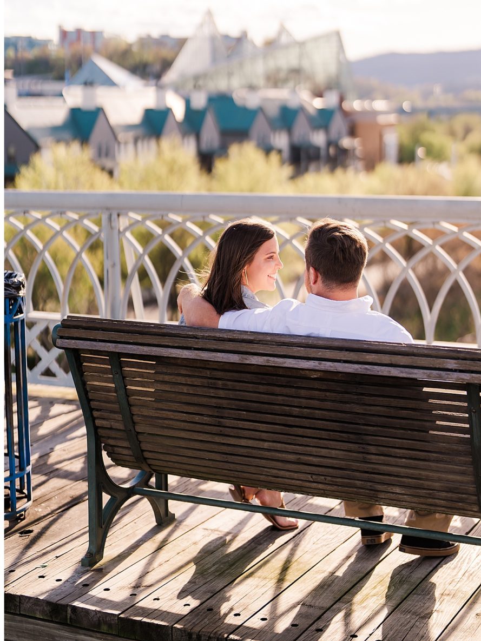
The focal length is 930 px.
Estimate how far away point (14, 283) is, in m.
3.146
